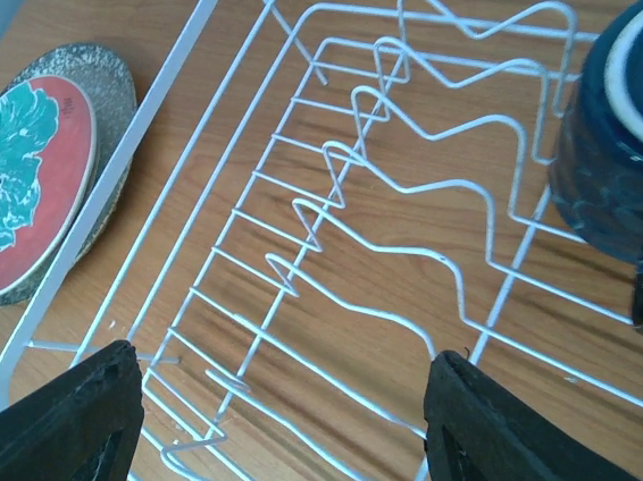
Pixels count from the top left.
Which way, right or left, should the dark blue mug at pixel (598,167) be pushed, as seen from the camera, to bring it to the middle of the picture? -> left
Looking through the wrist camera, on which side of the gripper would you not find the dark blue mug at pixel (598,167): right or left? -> left
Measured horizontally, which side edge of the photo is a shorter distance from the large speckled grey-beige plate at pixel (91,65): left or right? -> left
